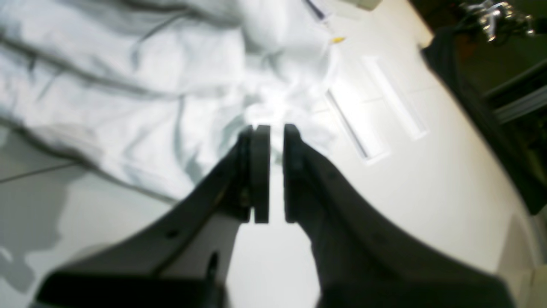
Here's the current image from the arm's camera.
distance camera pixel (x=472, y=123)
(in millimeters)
Its depth is about 712 millimeters.
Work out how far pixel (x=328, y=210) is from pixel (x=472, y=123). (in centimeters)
I'd say 87.9 centimeters.
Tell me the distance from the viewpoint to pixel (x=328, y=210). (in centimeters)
Maybe 7.1 centimeters.
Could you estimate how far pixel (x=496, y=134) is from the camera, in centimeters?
Its depth is about 68.9 centimeters.
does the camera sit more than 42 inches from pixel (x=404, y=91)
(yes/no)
No
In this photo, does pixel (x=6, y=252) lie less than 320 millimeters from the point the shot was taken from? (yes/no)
Yes
